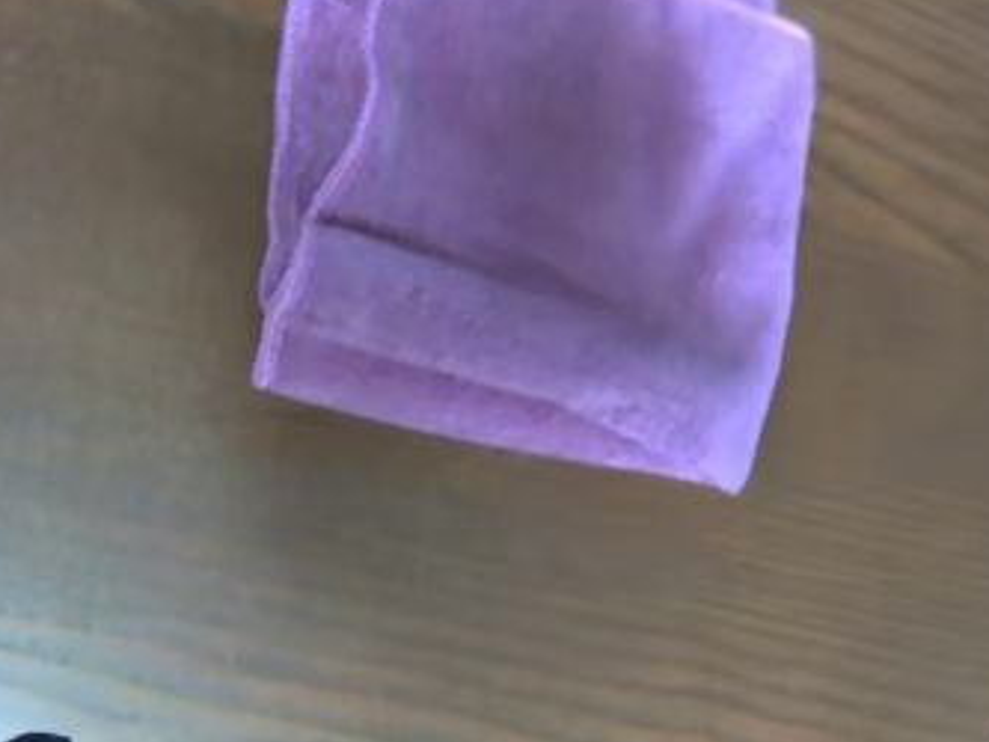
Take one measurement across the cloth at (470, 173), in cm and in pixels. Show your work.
True size ≈ 14.9 cm
Opposite edges: (276, 151), (796, 212)
Size in the image = sqrt((796 - 276)^2 + (212 - 151)^2) = 524 px
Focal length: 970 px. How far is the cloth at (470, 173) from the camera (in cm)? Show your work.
Distance = focal length * true size / size in the image = 970 * 14.9 / 524 = 27.6 cm
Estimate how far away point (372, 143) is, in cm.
23.9
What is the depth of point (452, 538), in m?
0.27
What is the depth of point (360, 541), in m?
0.26
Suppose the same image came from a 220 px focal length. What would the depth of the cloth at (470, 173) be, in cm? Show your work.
Distance = focal length * true size / size in the image = 220 * 14.9 / 524 = 6.3 cm
